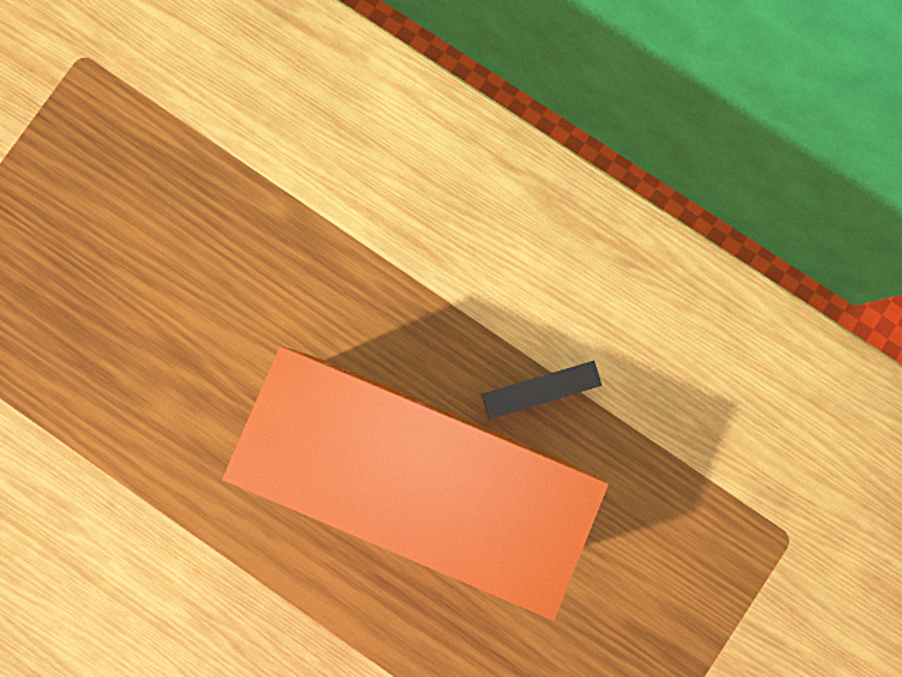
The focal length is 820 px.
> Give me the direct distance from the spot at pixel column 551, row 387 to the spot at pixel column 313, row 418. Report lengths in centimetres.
18.1cm.
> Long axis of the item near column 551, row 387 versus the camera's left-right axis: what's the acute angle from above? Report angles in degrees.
17 deg.
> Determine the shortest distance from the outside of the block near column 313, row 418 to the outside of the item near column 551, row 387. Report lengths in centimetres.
0.6cm.
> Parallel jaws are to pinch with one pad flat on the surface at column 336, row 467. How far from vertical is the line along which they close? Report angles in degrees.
0 deg.
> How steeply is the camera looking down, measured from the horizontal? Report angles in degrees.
86 deg.
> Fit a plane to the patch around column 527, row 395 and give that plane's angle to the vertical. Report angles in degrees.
90 deg.
